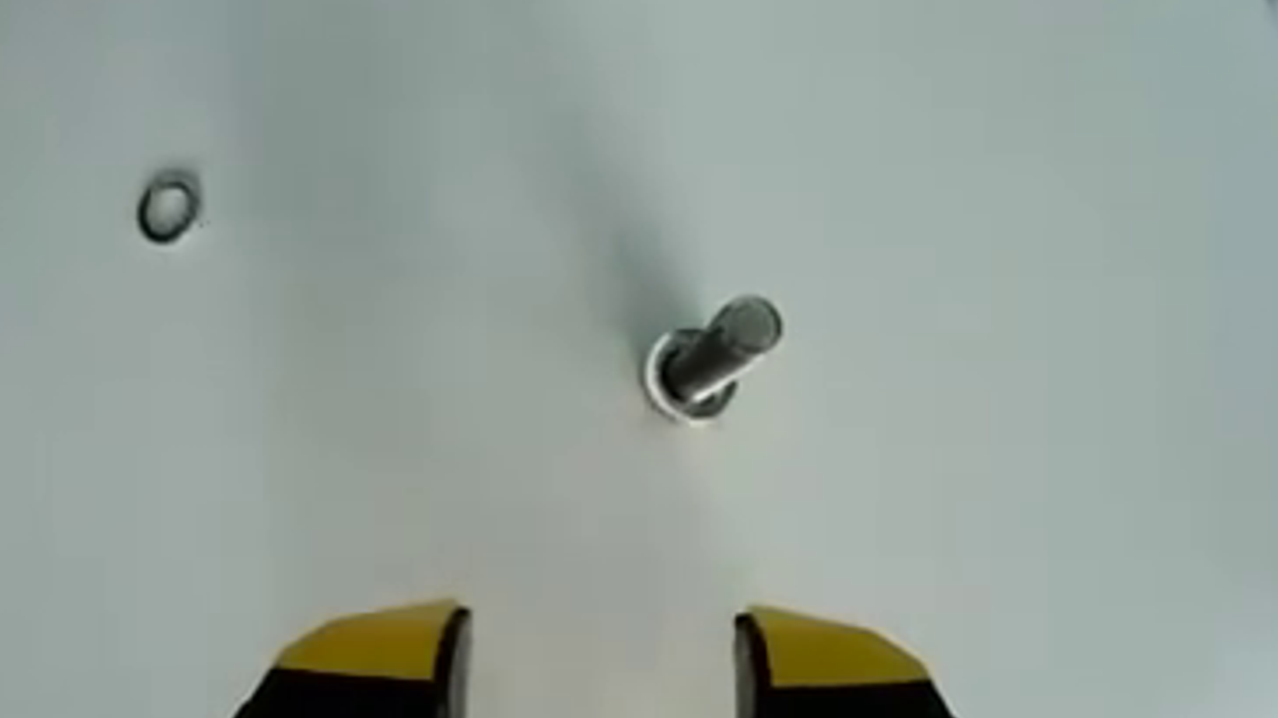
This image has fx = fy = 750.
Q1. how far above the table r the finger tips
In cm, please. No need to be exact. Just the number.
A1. 2

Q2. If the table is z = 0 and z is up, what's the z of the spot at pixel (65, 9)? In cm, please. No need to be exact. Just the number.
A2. 0

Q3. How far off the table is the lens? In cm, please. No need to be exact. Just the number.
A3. 16

